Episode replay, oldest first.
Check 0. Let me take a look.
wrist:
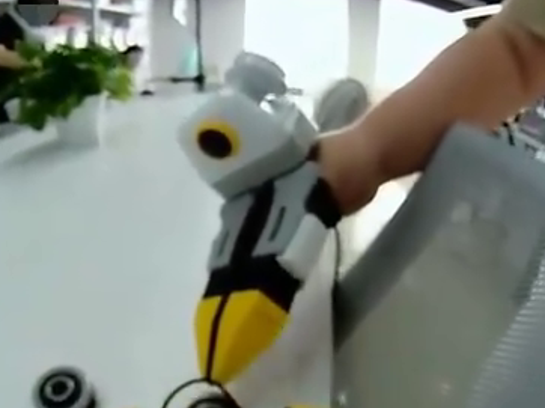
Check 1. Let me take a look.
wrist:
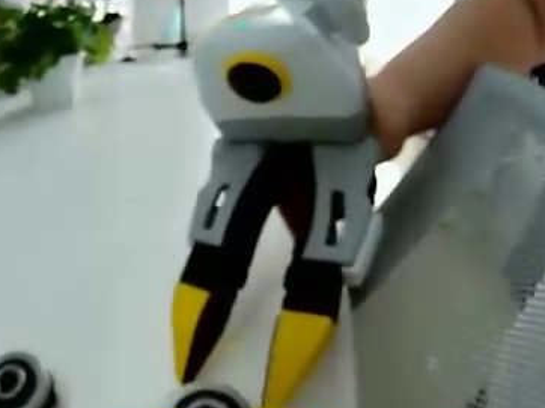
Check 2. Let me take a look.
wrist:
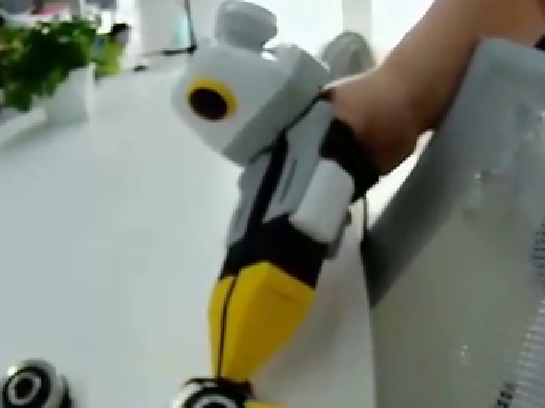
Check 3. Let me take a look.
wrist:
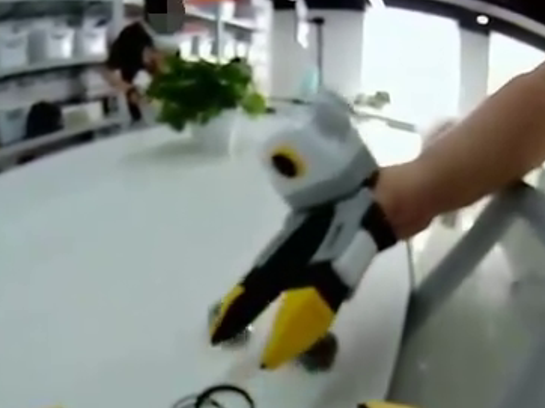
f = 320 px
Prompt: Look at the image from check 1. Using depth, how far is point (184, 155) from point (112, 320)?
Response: About 10.0 in apart.

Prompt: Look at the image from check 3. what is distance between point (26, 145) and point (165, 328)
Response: Just about 84.5 in.

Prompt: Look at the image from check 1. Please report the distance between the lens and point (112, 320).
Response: The depth is 6.3 in.

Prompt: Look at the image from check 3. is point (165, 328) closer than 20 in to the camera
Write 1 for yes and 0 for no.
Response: 1

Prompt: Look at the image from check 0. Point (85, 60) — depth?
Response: Looks like 24.4 in.

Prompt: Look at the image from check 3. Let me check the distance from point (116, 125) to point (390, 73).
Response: Just about 165.4 in.

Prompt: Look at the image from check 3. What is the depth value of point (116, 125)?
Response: About 100.5 in from the camera.

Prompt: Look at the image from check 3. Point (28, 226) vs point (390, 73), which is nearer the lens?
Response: The nearer one is point (28, 226).

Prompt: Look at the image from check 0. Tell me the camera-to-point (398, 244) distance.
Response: Roughly 10.0 in.

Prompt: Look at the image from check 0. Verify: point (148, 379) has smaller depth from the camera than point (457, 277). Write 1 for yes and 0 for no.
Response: 1

